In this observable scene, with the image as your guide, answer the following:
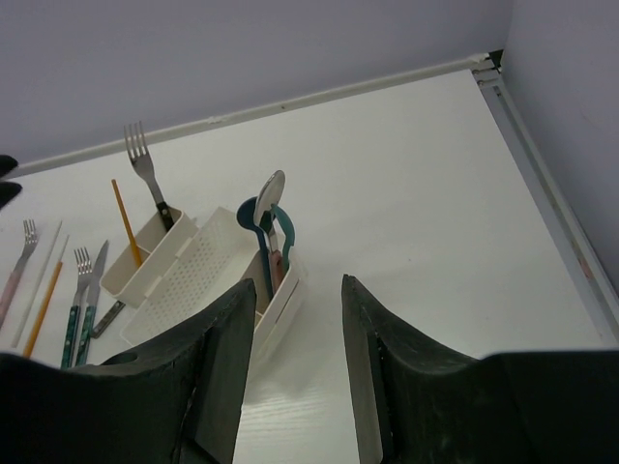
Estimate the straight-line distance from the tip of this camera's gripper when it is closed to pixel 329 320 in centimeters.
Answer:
36.5

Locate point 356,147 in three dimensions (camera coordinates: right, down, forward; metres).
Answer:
(0.075, -0.146, 0.640)

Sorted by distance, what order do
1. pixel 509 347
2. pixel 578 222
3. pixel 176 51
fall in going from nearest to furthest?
pixel 509 347 < pixel 578 222 < pixel 176 51

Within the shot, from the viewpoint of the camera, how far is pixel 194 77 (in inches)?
27.29

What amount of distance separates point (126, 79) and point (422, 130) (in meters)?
0.531

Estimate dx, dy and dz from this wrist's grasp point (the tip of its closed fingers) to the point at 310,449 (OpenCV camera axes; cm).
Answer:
(0.5, 22.5, 28.1)

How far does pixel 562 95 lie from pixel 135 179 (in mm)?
713

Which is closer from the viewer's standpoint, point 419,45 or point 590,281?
point 590,281

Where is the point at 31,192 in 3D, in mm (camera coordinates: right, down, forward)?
(-563, -84, 760)

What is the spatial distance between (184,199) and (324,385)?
15.56 inches

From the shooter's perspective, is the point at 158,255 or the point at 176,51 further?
the point at 176,51

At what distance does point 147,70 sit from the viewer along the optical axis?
2.202 feet

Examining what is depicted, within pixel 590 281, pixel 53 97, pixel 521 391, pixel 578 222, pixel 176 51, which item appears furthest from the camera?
pixel 53 97

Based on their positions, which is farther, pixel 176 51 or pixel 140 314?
pixel 176 51

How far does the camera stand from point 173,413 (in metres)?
0.061

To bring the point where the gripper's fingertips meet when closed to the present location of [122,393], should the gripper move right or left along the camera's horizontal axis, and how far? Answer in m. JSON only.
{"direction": "left", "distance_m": 0.018}

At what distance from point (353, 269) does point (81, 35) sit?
1.870 feet

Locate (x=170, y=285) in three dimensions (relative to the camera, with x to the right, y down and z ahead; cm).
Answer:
(-17.8, 6.4, 48.1)

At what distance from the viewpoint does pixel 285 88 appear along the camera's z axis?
0.732m

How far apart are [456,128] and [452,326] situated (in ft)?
1.076

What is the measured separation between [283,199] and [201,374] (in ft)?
1.803

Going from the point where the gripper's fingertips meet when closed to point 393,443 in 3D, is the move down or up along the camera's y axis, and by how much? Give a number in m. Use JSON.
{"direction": "down", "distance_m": 0.017}

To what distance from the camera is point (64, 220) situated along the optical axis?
70.0 centimetres

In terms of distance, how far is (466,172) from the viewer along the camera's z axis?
1.871 feet

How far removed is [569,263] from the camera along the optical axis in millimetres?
483

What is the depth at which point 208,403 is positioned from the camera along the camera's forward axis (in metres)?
0.079

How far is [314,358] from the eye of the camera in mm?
480
